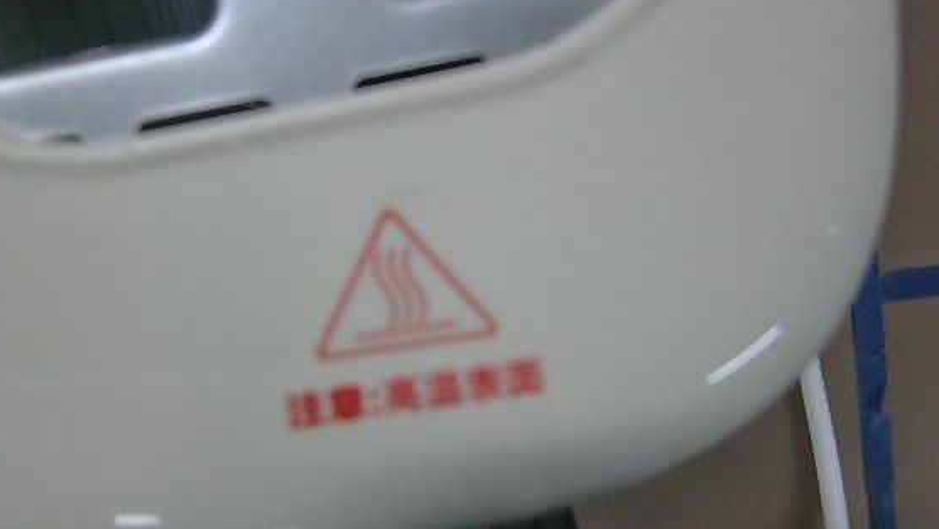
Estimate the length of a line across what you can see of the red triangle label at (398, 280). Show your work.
True span ≈ 1.4 cm
Opposite edges: (388, 210), (408, 348)
Apparent span = √((408 - 388)² + (348 - 210)²) = 139 px
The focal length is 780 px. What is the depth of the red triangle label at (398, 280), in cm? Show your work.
Distance from the camera = focal length · true span / apparent span = 780 · 1.4 / 139 = 7.9 cm
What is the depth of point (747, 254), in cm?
7.8
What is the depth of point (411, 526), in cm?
8.2
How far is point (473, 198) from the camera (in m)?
0.077
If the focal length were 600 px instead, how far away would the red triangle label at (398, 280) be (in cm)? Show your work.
Distance from the camera = focal length · true span / apparent span = 600 · 1.4 / 139 = 6.0 cm
